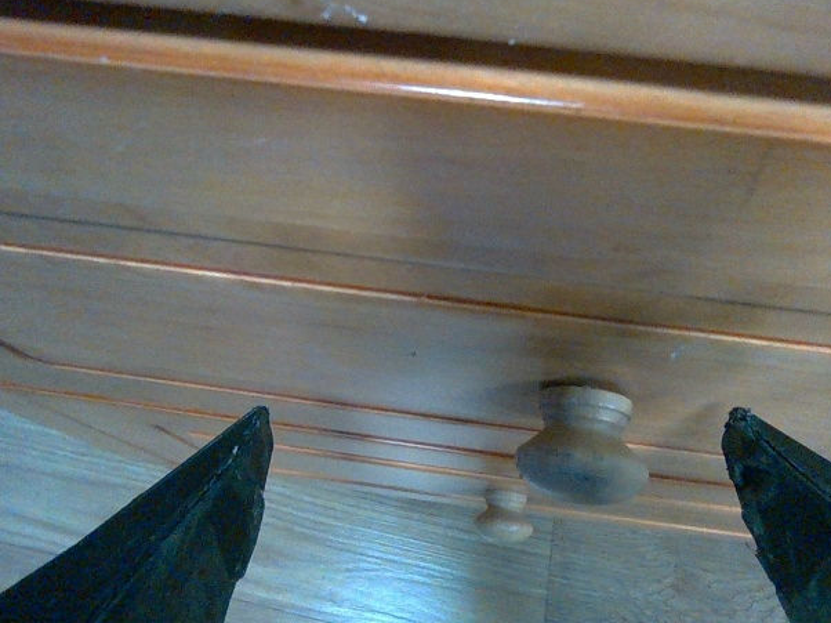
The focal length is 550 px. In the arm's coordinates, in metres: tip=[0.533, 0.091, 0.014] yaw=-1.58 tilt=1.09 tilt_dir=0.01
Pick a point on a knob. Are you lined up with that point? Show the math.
Knob: pixel (583, 444)
Going straight down, the gripper lands at: (461, 588)
Gap right in the picture ≈ 0.017 m
Gap up in the picture ≈ -0.004 m
Picture right, in the arm's axes = (cos(yaw), sin(yaw)) = (cos(-1.58), sin(-1.58)) = (-0.009, -1.000)
Picture up, in the arm's axes = (-sin(yaw), cos(yaw)) = (1.000, -0.009)
Move = gap right × picture right + gap up × picture up = 0.017 × (-0.009, -1.000) + (-0.004) × (1.000, -0.009) = (-0.004, -0.017) m
New position = tip + move = (0.533, 0.091) + (-0.004, -0.017) = (0.529, 0.074) m
Distance to move = √((-0.004)² + (-0.017)²) = 0.017 m
Lined up (within 0.02 m)? 0.017 < 0.02, so yes
